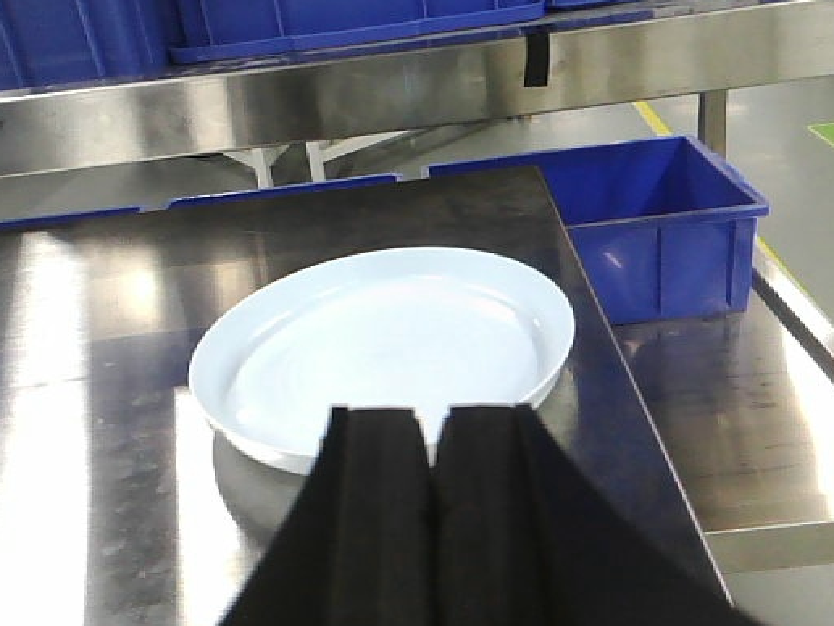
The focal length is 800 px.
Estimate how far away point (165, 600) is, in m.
0.281
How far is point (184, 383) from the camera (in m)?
0.405
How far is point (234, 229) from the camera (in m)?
0.589
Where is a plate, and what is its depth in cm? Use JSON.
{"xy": [426, 329], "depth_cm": 41.4}
